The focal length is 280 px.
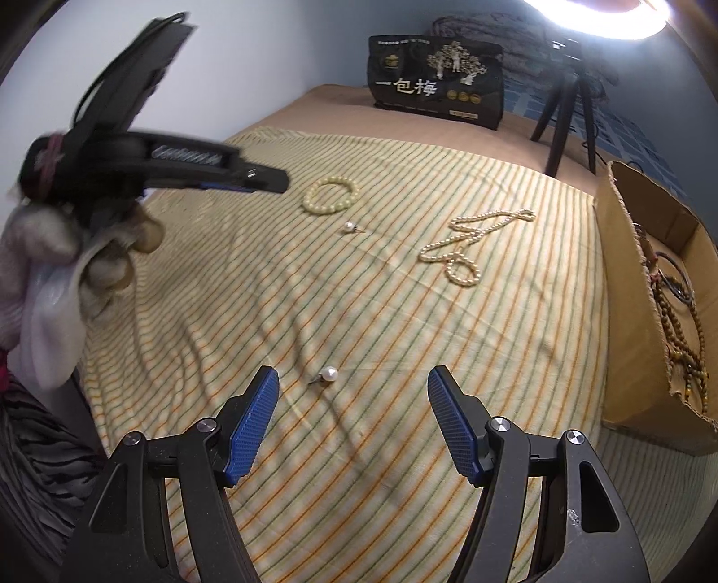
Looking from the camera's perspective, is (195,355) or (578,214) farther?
(578,214)

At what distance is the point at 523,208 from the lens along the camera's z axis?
0.217 m

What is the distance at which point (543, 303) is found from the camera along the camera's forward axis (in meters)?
0.159

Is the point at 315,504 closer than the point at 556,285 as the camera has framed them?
Yes

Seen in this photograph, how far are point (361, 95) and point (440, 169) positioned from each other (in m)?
0.382

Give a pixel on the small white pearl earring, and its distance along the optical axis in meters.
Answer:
(329, 373), 0.153 meters

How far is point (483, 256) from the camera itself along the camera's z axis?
189 millimetres

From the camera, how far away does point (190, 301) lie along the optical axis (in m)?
0.211

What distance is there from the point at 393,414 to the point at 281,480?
0.239 feet

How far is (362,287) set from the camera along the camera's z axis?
0.189m

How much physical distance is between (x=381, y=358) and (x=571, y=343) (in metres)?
0.128

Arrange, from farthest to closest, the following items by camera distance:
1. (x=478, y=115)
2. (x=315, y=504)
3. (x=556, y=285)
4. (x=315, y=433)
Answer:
(x=478, y=115), (x=556, y=285), (x=315, y=433), (x=315, y=504)

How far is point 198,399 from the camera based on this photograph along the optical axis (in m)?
0.158

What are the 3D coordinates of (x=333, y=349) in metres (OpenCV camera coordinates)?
(-0.012, 0.031, 0.166)

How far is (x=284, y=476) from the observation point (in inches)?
4.92

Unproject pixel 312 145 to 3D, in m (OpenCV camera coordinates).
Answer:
(-0.057, -0.213, 0.340)

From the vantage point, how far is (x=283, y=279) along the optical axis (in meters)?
0.205

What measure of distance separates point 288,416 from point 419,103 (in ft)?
1.592
